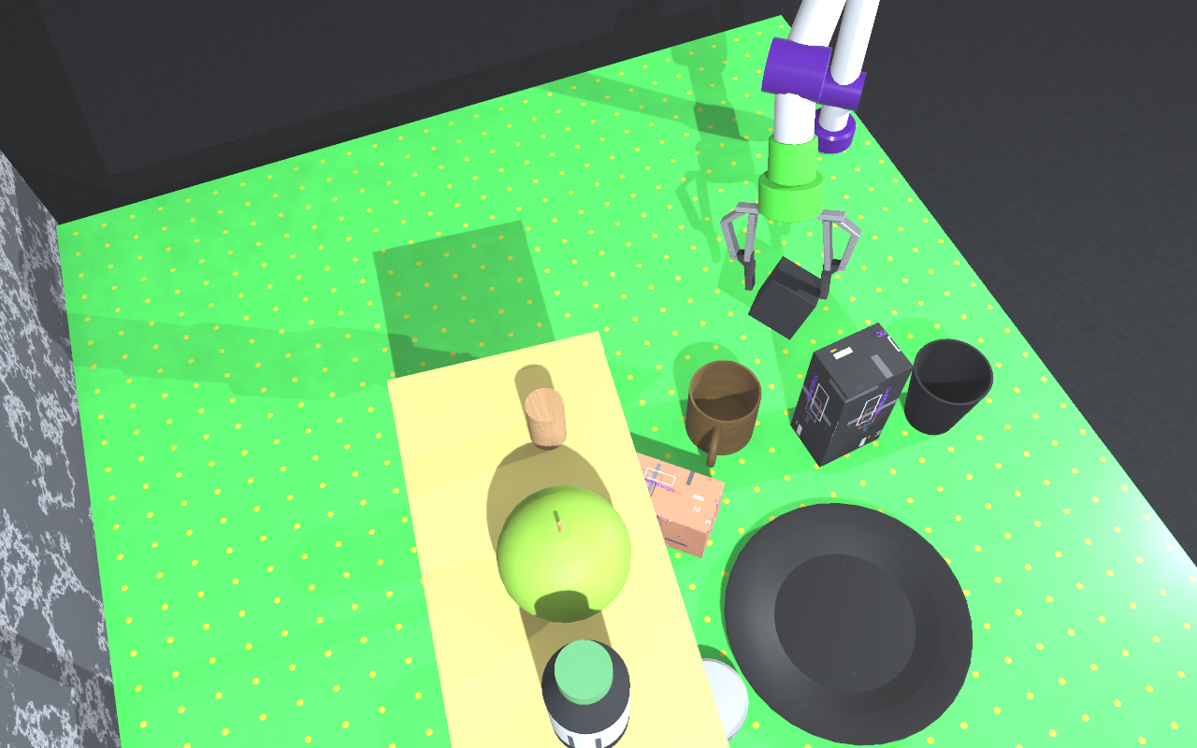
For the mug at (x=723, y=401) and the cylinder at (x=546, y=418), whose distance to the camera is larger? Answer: Of the two, the mug at (x=723, y=401) and the cylinder at (x=546, y=418), the farther is the mug.
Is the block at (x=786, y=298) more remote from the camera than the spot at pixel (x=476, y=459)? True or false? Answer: true
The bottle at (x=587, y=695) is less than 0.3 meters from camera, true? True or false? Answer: false
